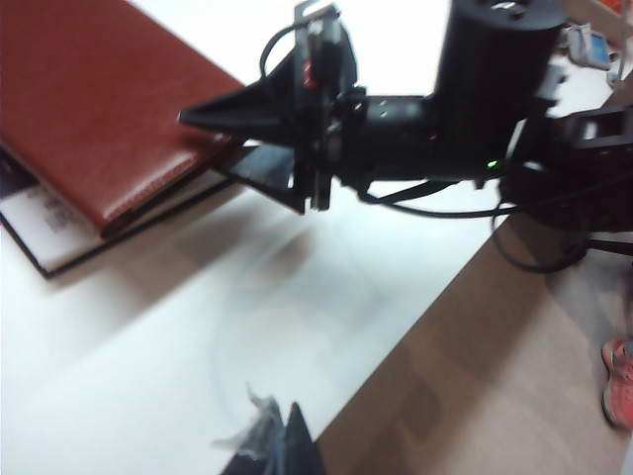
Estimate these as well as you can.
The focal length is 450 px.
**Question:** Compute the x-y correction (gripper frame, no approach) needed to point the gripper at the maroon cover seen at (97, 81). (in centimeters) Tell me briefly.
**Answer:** It's 15.1 centimeters left and 2.3 centimeters up.

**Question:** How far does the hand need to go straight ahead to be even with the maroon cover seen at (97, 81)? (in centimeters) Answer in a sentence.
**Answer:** Along the gripper's pointing direction, the maroon cover seen at (97, 81) lies ahead of the fingertips by 26.0 centimeters.

